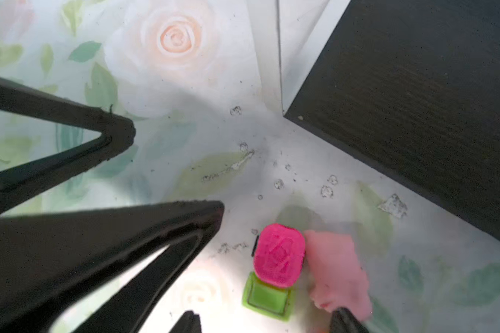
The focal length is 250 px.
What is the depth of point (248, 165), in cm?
17.0
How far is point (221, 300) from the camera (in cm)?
15.9
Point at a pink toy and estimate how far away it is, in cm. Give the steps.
Position in the image: (279, 255)
Edges: (255, 249), (303, 262)
Size in pixels = √((303 − 255)² + (262 − 249)²) = 50 px
True size ≈ 2.5 cm
Distance from the camera = focal length × true size ÷ size in pixels = 250 × 2.5 ÷ 50 = 12.5 cm
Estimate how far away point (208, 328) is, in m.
0.16
